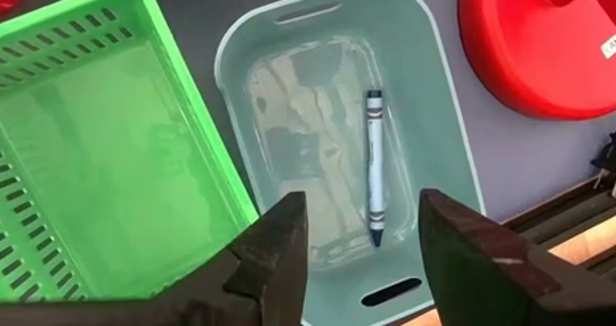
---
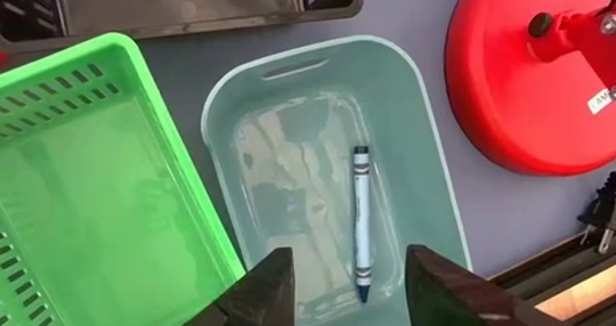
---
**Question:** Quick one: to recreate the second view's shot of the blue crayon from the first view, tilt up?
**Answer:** yes

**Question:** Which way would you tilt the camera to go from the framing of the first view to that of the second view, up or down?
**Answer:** up

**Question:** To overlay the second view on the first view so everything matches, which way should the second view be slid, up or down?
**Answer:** up

